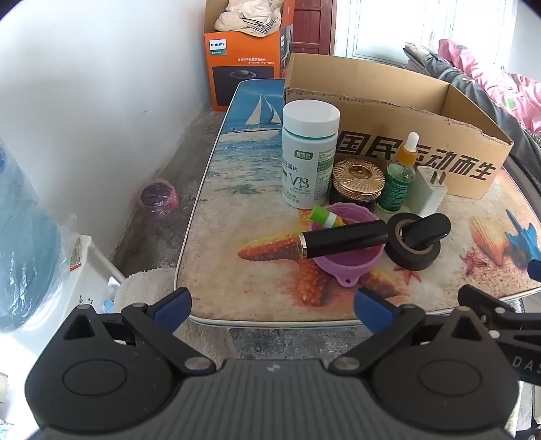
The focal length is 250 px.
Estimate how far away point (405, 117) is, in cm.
21.9
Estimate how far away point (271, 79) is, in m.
0.55
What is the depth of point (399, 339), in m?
0.07
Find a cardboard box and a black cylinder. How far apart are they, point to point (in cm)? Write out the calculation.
Cardboard box: at (476, 141), depth ≈ 21.4 cm
Black cylinder: at (359, 236), depth ≈ 19.5 cm
Offset in the image plane ≈ 20.5 cm
Depth offset = 21.4 - 19.5 = 1.9 cm
Distance = sqrt(offset in the image plane^2 + depth offset^2) = sqrt(20.5^2 + 1.9^2) = 20.6 cm
